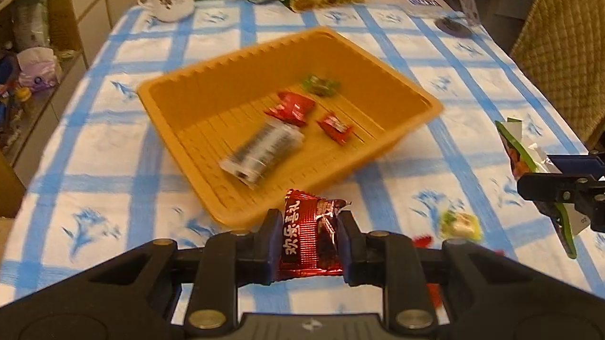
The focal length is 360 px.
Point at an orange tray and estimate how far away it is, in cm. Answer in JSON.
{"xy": [205, 108], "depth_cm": 40.7}
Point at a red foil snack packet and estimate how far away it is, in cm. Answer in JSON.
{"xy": [308, 247], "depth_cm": 13.4}
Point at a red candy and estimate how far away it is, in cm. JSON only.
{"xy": [329, 123], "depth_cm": 40.3}
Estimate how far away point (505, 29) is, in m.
2.873
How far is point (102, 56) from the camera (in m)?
0.501
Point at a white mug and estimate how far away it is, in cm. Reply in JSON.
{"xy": [168, 1], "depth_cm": 56.2}
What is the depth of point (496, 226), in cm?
33.8
